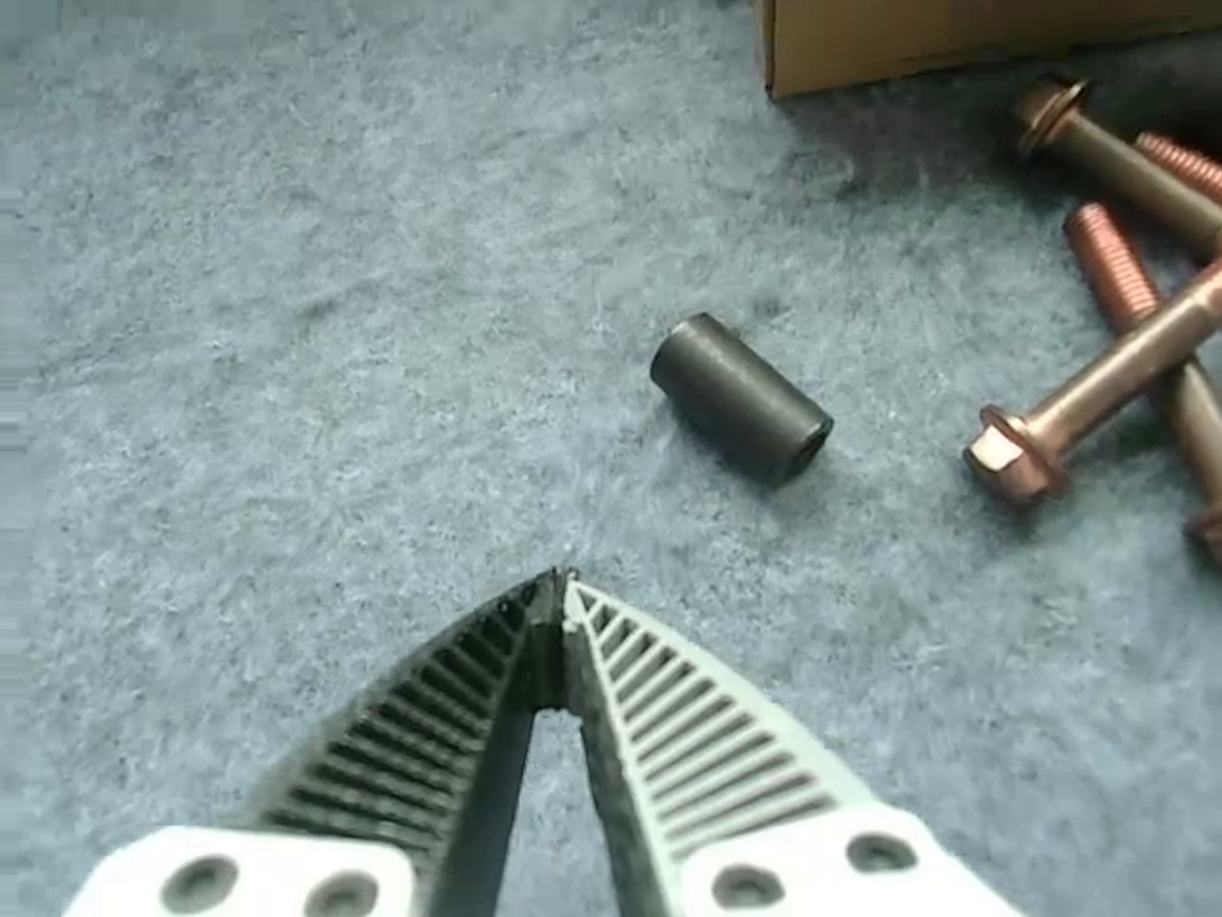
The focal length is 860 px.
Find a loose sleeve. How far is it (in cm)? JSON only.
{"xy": [743, 396], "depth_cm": 16.2}
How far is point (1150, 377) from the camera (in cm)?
15.1
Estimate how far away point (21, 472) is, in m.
0.203
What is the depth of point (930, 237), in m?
0.182
